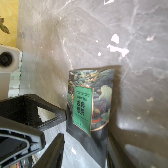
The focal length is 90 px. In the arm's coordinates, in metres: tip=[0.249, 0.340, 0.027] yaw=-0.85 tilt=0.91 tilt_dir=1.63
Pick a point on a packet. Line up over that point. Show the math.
Packet: pixel (88, 104)
Where the gripper would land: (93, 133)
Offset right in the picture: about -0.006 m
Offset up in the picture: about 0.029 m
Picture right, in the arm's axes = (cos(yaw), sin(yaw)) = (cos(-0.85), sin(-0.85)) = (0.660, -0.751)
Picture up, in the arm's axes = (-sin(yaw), cos(yaw)) = (0.751, 0.660)
Move = offset right * picture right + offset up * picture up = -0.006 * (0.660, -0.751) + 0.029 * (0.751, 0.660) = (0.018, 0.024) m
New position = tip + move = (0.249, 0.340) + (0.018, 0.024) = (0.267, 0.364) m
Distance to move = sqrt(0.018^2 + 0.024^2) = 0.030 m
Lined up to begin with (within 0.02 m)? 0.030 >= 0.02, so no
